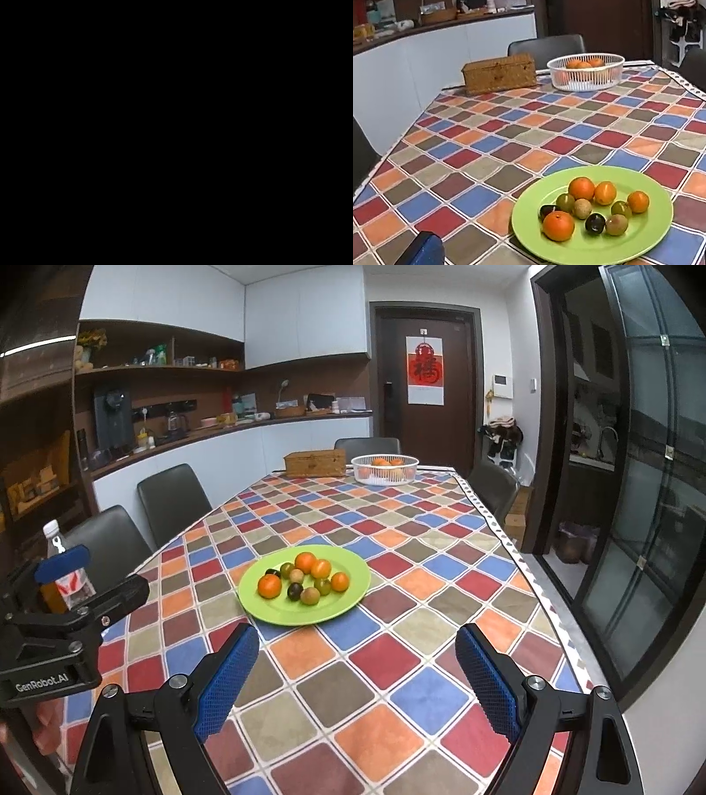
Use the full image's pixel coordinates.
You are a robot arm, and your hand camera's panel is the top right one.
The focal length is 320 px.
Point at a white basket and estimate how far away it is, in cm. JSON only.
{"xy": [586, 72], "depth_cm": 98.3}
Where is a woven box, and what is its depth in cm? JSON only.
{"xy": [499, 72], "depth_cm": 105.9}
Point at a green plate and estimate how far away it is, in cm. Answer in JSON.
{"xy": [630, 247], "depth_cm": 36.1}
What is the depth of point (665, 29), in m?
2.346
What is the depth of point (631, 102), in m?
0.864
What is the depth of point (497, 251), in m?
0.393
